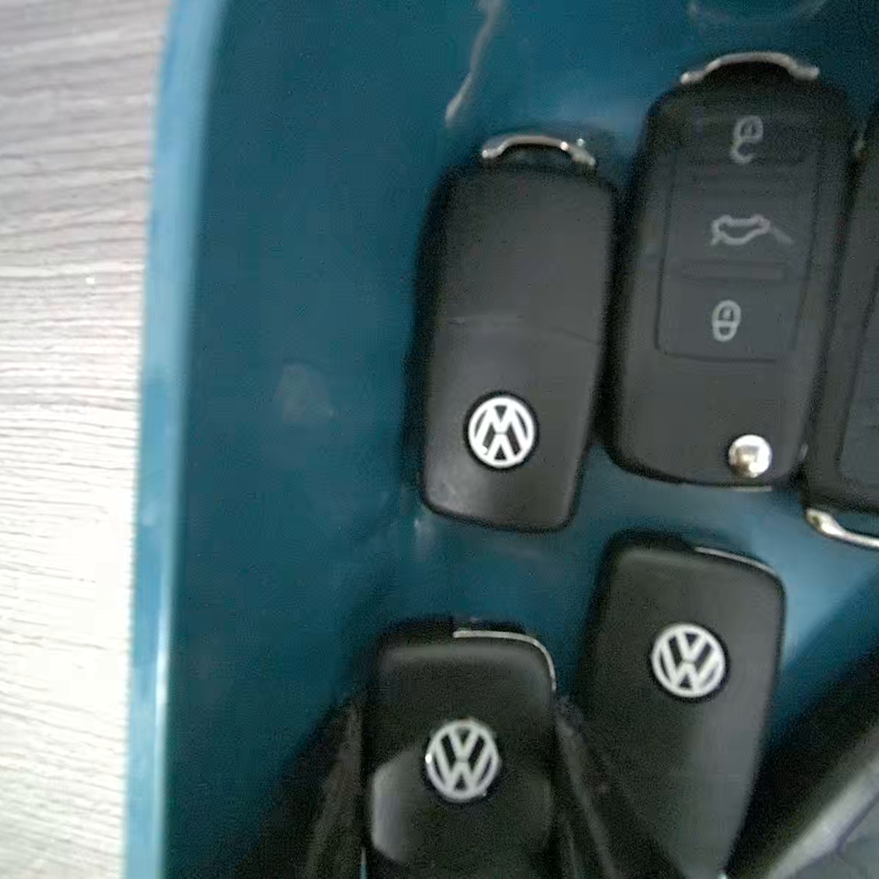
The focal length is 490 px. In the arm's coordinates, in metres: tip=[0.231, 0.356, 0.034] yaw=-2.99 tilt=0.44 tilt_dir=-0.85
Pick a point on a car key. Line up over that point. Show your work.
Car key: at (458, 686)
Going straight down, the gripper lands at: (476, 723)
Gap right in the image ≈ 0.001 m
Gap up in the image ≈ 0.016 m
Image right, in the arm's axes = (cos(yaw), sin(yaw)) = (cos(-2.99), sin(-2.99)) = (-0.989, -0.151)
Image up, in the arm's axes = (-sin(yaw), cos(yaw)) = (0.151, -0.989)
Move = gap right × image right + gap up × image up = 0.001 × (-0.989, -0.151) + 0.016 × (0.151, -0.989) = (0.001, -0.016) m
New position = tip + move = (0.231, 0.356) + (0.001, -0.016) = (0.232, 0.340) m
Distance to move = √(0.001² + (-0.016)²) = 0.016 m
Already lined up (within 0.02 m)? 0.016 < 0.02, so yes
